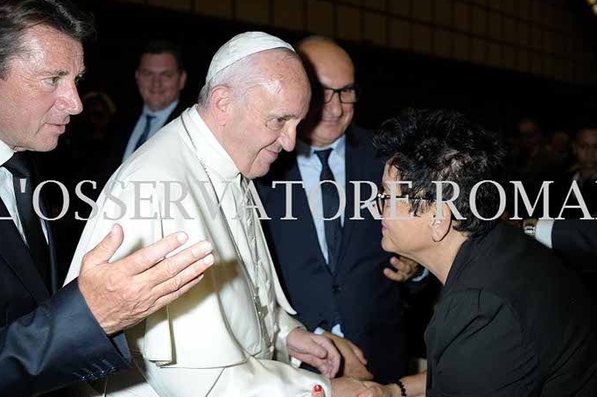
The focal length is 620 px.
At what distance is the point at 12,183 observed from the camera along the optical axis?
1687 millimetres

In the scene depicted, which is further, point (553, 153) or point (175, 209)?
point (553, 153)

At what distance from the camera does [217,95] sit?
2.00m

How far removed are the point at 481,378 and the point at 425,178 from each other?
594mm

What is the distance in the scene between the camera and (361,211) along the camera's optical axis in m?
2.73

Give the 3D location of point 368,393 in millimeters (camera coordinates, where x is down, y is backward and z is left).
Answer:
(621, -1959, -224)

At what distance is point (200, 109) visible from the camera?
208cm

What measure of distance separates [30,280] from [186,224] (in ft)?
1.56

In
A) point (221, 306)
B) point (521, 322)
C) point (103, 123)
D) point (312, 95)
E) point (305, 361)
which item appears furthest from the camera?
point (103, 123)

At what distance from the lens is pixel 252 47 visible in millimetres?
2051

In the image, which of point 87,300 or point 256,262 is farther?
point 256,262

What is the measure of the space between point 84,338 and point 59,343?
51 millimetres

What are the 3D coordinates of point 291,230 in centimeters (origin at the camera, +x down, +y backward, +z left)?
(14, -266, 3)

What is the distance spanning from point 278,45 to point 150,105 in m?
2.45

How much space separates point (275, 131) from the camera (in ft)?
6.63

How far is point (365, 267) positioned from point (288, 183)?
1.63ft

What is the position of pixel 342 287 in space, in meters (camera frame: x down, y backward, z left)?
(0.38, -2.64, -0.19)

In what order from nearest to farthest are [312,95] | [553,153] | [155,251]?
[155,251]
[312,95]
[553,153]

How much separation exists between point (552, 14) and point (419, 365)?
1153 cm

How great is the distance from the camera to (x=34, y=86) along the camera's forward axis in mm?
1558

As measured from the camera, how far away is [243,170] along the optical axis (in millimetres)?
2109

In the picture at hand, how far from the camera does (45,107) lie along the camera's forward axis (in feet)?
5.24

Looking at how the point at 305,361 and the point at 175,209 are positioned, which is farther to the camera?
the point at 305,361
